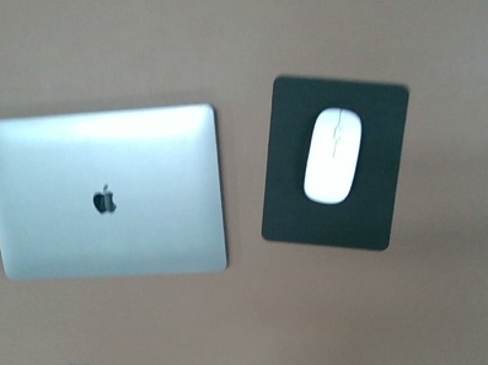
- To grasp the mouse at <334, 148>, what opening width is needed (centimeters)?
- 5.9 centimeters
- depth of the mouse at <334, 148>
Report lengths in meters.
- 0.569 meters
